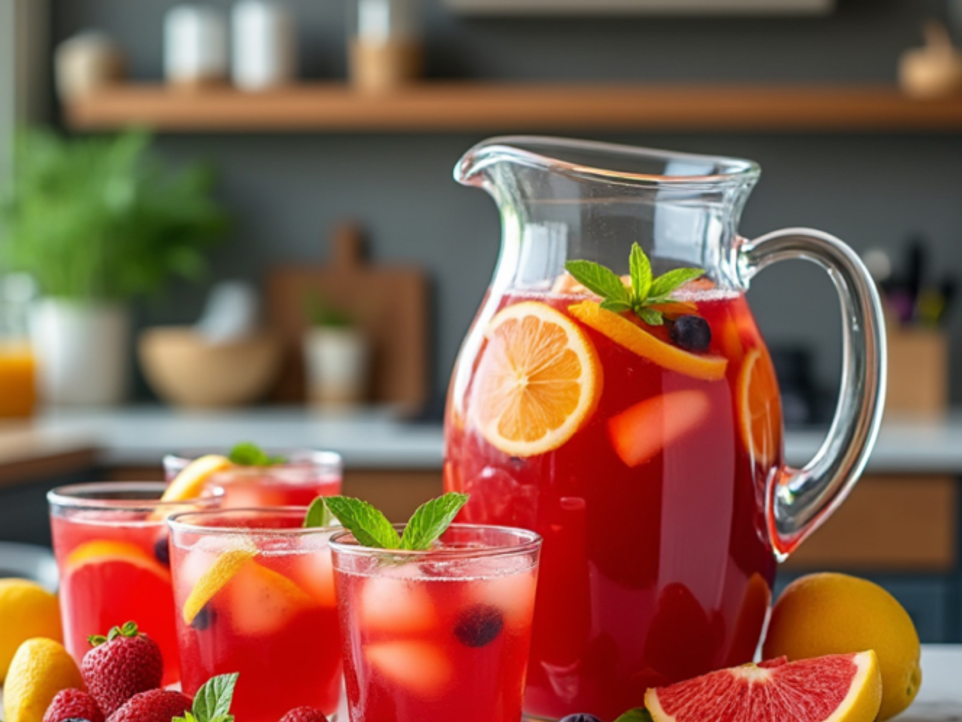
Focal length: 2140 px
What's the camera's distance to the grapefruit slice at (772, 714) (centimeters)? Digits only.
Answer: 89.1
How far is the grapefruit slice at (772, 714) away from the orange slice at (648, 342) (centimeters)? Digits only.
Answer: 17.2
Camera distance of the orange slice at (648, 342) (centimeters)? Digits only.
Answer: 94.6
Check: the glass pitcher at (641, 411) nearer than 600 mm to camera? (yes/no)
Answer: No
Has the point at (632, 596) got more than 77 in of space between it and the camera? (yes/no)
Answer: No
